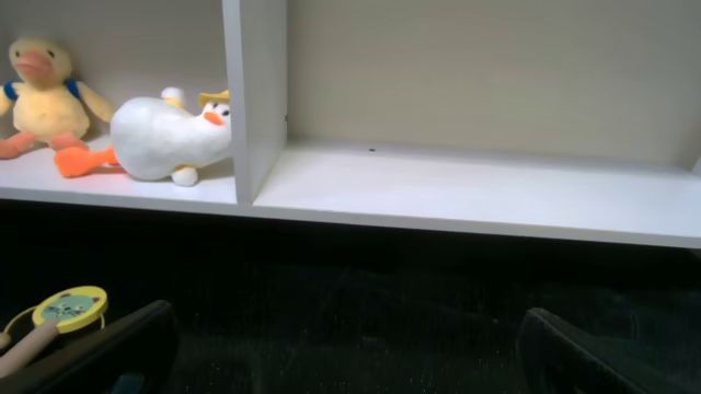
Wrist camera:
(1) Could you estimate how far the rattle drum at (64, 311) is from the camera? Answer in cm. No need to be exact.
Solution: 29
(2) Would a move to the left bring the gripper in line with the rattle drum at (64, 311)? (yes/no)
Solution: Yes.
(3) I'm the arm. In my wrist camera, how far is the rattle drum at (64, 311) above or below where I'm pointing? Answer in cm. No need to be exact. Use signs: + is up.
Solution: -14
